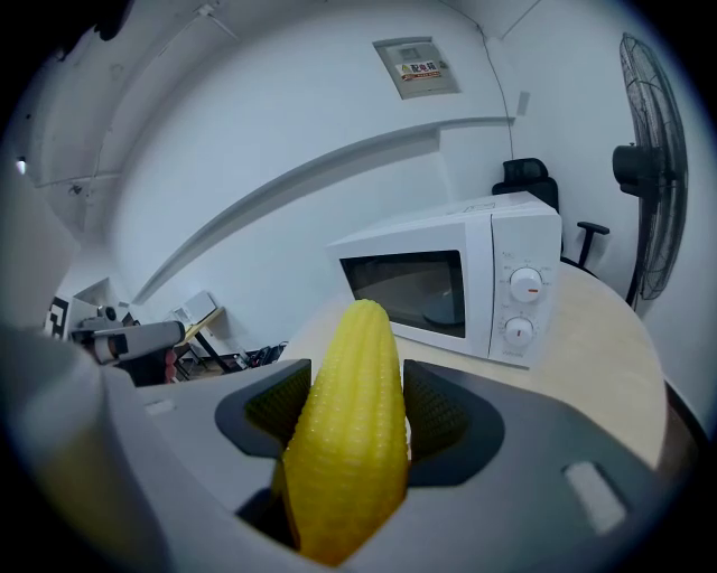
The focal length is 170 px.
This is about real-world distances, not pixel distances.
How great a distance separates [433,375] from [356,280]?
0.343 meters

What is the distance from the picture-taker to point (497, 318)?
0.199 m

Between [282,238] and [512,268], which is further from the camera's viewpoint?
[282,238]

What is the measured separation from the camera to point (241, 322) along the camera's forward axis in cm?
165.3

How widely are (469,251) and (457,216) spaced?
0.183ft

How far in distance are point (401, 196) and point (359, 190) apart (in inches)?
11.99

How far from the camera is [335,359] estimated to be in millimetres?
86

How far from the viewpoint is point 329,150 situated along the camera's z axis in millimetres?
880

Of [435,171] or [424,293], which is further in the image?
[435,171]

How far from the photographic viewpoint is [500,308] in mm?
191

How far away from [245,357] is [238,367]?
15.5 cm

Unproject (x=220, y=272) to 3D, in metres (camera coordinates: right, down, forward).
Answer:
(-1.392, -0.090, 1.424)

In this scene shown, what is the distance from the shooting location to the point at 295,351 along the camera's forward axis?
1.596ft

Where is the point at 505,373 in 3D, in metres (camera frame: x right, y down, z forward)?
(0.254, 0.159, 0.216)

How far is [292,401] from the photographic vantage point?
70mm

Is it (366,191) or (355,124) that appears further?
(366,191)

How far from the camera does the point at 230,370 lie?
5.176 ft

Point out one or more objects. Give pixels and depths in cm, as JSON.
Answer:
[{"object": "corn cob", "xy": [348, 424], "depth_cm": 5.8}]
